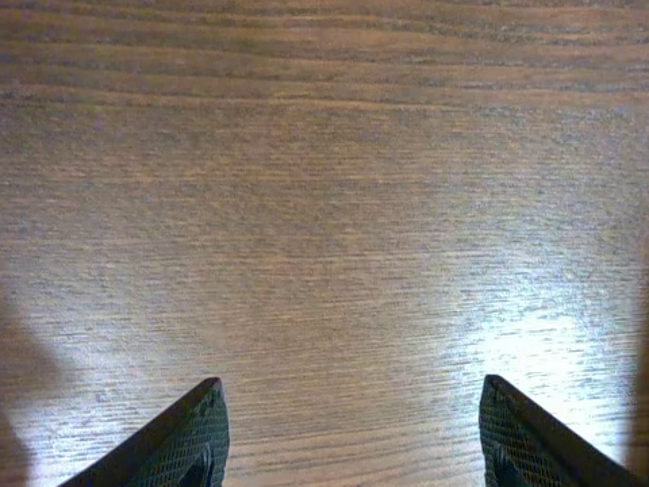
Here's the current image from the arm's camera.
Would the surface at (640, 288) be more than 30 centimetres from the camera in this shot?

No

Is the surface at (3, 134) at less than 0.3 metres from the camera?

Yes

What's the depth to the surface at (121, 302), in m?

0.166

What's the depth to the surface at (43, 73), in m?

0.138

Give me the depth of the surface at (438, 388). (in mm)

185

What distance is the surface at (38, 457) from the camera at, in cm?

19.0

